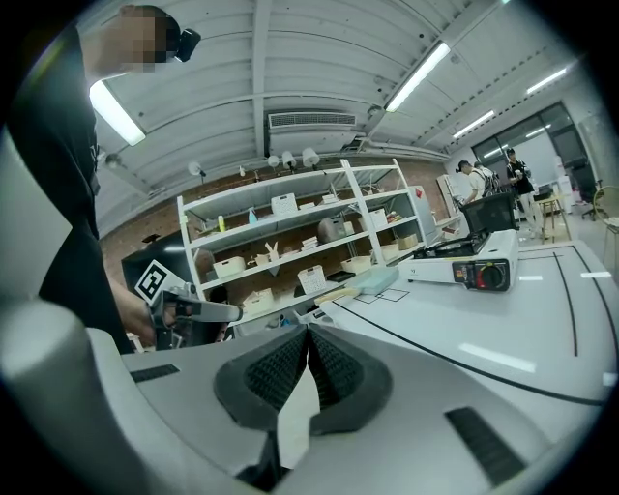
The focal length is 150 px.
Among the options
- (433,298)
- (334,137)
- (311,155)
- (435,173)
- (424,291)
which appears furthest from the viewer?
(435,173)

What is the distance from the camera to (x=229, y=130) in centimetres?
152.0

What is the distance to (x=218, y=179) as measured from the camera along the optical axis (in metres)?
1.957

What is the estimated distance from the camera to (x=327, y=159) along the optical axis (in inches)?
93.98

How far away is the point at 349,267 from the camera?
1669 mm

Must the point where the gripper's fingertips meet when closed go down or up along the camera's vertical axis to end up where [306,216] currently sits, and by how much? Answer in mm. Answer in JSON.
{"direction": "up", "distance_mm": 449}

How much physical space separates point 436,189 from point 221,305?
5179 millimetres

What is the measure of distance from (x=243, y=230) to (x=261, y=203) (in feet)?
2.424

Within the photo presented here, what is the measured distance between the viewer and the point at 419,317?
0.888 ft

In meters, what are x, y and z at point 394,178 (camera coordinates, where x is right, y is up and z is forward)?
(1.868, 1.615, 2.781)

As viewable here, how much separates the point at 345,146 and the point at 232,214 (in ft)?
7.378

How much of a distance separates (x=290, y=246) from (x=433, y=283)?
185.5 cm

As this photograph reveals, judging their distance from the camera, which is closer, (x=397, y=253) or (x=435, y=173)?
(x=397, y=253)

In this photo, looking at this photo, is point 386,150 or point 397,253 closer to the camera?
point 397,253

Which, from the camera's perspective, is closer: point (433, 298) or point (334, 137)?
point (433, 298)

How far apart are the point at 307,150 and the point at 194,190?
5.982 feet

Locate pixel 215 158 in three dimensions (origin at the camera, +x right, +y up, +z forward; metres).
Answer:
(-1.535, 1.513, 1.890)

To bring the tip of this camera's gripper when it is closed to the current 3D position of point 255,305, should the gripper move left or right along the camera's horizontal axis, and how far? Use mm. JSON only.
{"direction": "left", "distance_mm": 498}

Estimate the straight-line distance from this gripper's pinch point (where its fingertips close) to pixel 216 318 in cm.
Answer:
16.0

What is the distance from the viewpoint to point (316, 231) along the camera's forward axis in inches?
86.80

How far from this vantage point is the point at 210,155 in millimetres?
1790

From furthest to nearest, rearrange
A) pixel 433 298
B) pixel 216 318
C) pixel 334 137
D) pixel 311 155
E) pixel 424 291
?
pixel 334 137 > pixel 311 155 > pixel 424 291 > pixel 433 298 > pixel 216 318

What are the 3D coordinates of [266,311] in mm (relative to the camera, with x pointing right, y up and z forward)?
(-409, -574, 1292)

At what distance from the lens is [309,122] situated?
1.543 meters

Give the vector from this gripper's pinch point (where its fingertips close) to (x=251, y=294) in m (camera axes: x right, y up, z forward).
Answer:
(-0.596, -0.399, 1.325)

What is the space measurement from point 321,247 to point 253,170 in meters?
1.728

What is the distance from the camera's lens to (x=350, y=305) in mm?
473
